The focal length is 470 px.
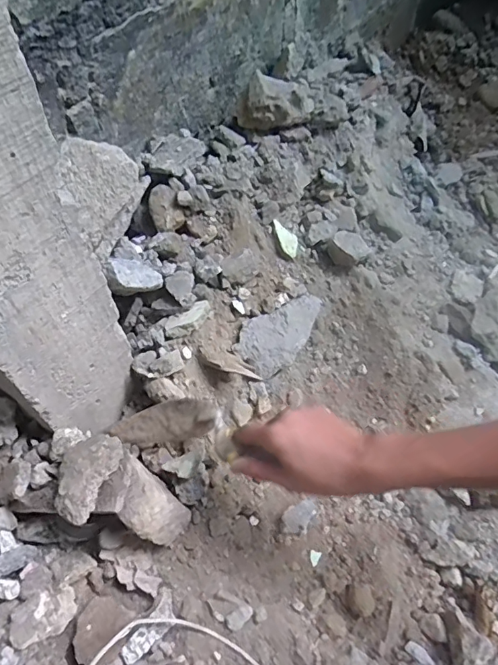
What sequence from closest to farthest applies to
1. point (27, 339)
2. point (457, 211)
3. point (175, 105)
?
point (27, 339), point (175, 105), point (457, 211)

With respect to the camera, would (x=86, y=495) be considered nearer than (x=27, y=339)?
No

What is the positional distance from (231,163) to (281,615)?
1.799ft

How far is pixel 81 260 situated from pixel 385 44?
37.43 inches

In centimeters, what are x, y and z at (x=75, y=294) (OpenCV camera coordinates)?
(-15.7, -3.4, 41.5)

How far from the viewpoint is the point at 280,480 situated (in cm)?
44.6

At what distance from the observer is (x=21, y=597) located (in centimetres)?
48.7

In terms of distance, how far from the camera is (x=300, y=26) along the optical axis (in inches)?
29.58

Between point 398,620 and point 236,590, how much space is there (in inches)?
7.08

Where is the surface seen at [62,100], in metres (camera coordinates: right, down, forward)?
(-0.198, -0.246, 0.482)

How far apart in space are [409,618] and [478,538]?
0.128m

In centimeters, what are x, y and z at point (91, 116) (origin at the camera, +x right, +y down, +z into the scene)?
(-17.9, -24.5, 51.9)

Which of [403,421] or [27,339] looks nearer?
[27,339]

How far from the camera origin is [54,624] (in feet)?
1.593

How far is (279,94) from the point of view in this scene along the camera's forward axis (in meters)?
0.615

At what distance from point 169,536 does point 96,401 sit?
172mm

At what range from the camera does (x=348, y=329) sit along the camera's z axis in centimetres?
67.1

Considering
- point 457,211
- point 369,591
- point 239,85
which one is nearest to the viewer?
point 369,591

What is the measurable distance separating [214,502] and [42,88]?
0.493 meters

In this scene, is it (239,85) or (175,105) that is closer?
(175,105)

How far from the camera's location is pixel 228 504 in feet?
1.861

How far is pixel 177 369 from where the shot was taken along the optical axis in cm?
55.7

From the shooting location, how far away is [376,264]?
68.6cm
